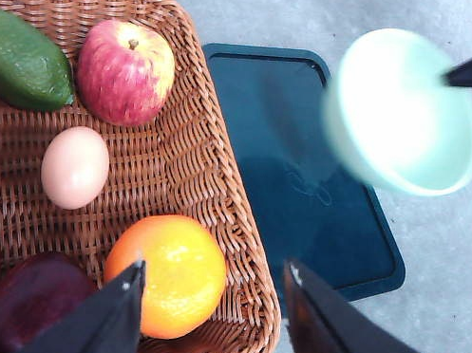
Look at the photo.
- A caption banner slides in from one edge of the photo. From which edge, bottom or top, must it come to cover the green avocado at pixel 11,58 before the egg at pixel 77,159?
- Top.
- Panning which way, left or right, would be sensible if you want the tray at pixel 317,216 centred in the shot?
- Right.
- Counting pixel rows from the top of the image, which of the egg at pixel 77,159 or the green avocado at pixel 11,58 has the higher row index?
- The egg.
